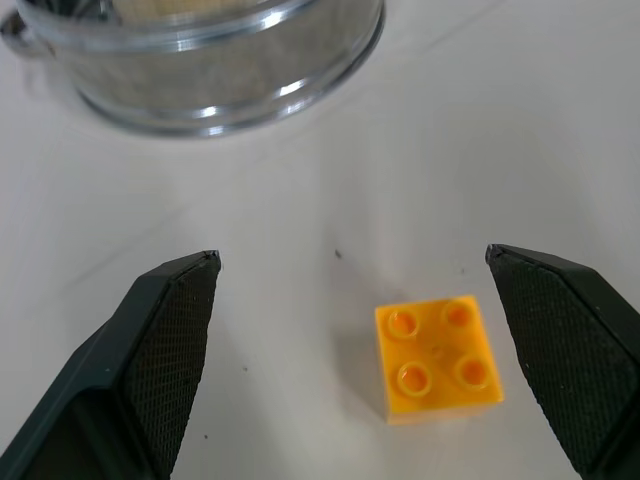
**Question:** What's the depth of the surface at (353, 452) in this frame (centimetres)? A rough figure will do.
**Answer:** 14

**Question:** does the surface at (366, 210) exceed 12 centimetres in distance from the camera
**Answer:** Yep

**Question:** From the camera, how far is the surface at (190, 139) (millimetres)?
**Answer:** 234

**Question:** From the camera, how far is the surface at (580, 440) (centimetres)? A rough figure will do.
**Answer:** 7

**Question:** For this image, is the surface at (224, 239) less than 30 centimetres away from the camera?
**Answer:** Yep

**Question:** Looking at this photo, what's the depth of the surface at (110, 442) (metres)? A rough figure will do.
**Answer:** 0.06

